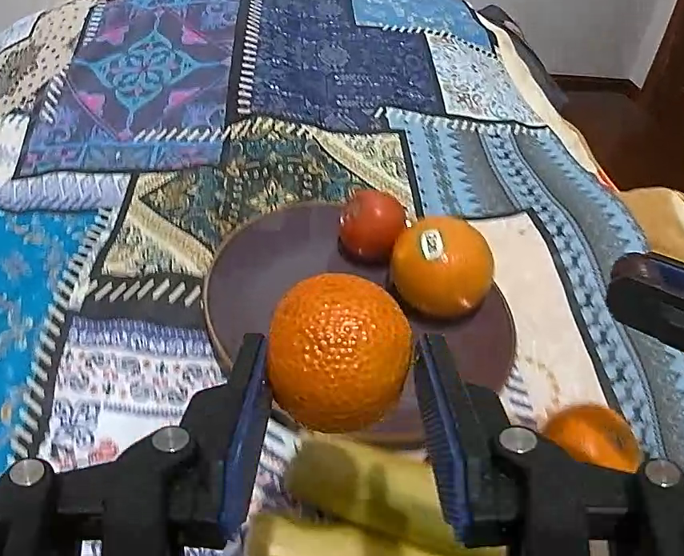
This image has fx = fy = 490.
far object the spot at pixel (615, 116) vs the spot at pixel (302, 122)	The spot at pixel (615, 116).
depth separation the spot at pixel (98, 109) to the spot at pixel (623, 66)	148.7 cm.
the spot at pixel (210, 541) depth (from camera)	6.6 cm.
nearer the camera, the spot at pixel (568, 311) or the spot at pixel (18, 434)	The spot at pixel (18, 434).
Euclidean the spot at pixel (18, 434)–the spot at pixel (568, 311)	35.7 cm.
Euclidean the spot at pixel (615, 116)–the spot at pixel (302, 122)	198.8 cm.
